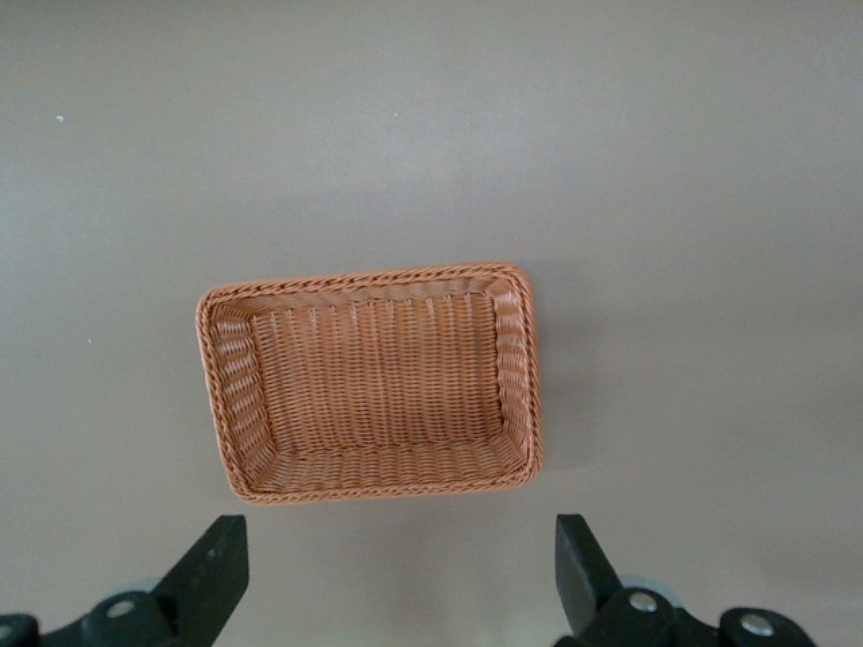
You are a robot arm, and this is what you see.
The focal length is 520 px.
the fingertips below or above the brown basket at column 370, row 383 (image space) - below
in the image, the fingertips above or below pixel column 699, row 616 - above
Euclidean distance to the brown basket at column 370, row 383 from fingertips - 438 millimetres
